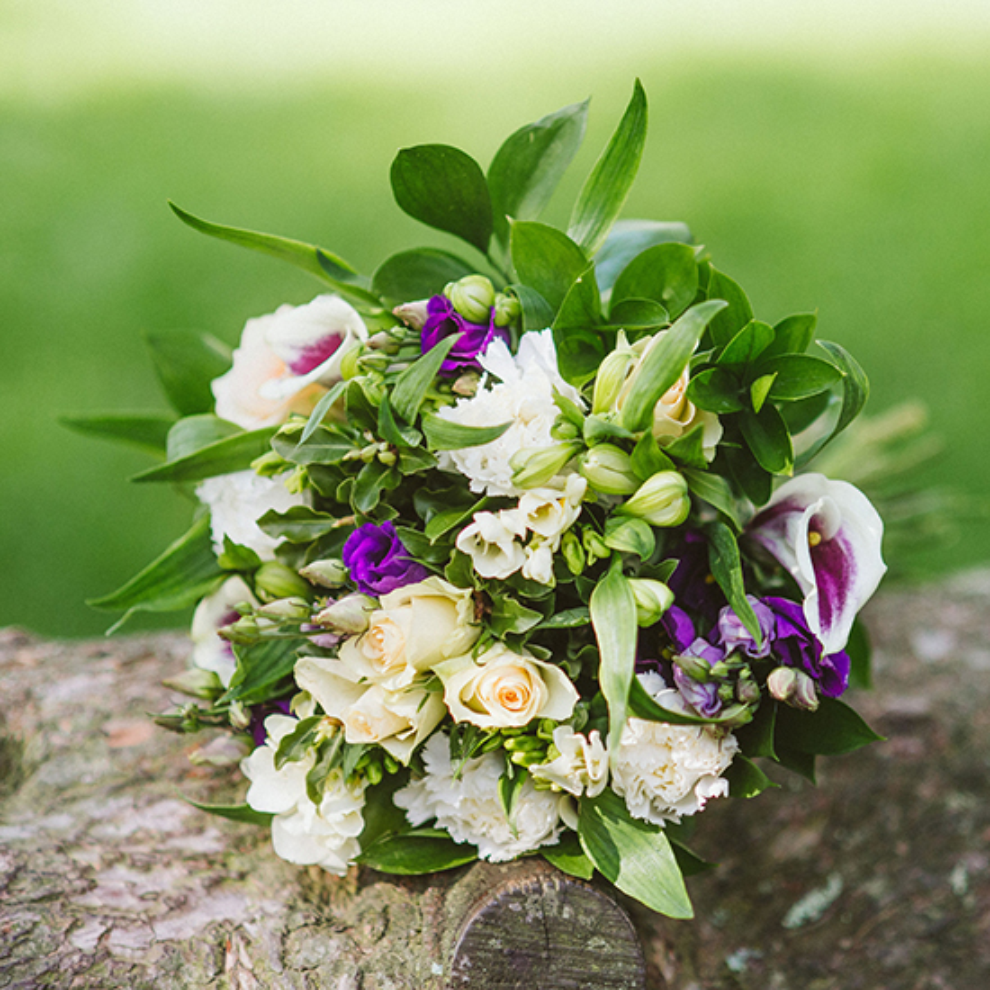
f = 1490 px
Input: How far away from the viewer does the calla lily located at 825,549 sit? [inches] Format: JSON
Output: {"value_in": 23}
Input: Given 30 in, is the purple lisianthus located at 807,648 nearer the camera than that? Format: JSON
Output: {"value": true}
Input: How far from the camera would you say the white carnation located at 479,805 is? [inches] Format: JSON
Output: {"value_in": 23}
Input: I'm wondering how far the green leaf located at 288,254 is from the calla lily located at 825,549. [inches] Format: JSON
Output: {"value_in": 10}
